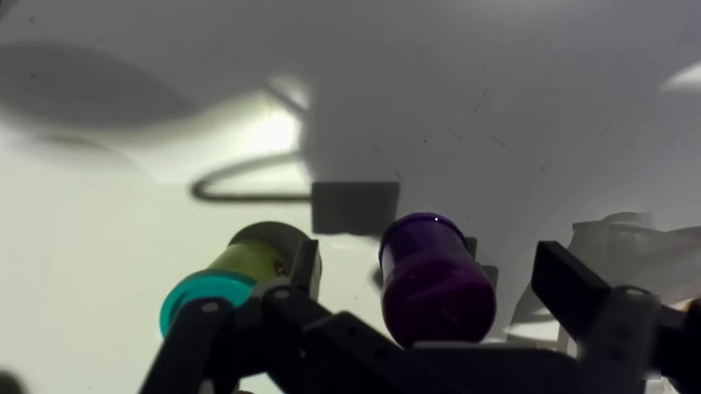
> What's the depth of the dark purple cup @ (432,274) in this frame?
About 15.4 cm from the camera.
> What is the depth value of the point at (614,75)?
Approximately 18.0 cm.
> dist the point at (614,75) to the dark purple cup @ (432,274)?
approx 12.3 cm
> What is the distance between the camera and the point at (368,332)?
About 9.2 cm.
> I want to know how far the point at (8,232) is from the camera.
Roughly 21.9 cm from the viewpoint.
